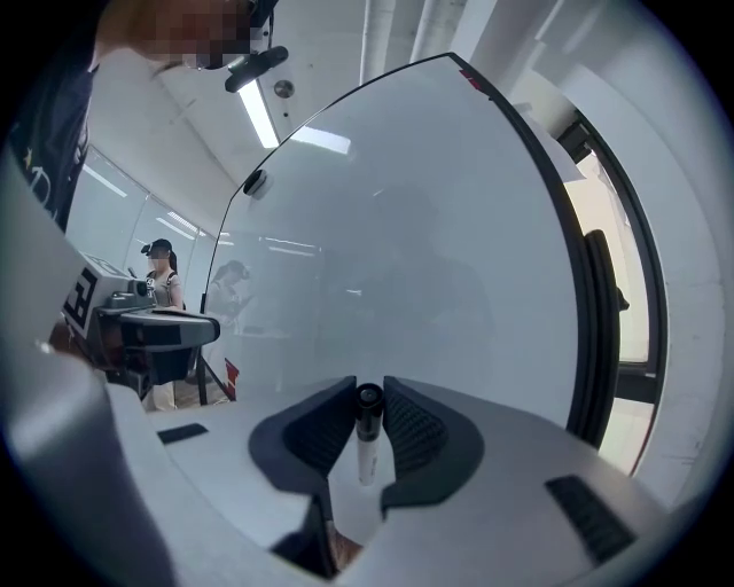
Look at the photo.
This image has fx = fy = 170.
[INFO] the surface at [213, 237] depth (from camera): 2619 mm
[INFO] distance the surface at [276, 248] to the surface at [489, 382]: 391 mm
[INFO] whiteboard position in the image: [436, 253]
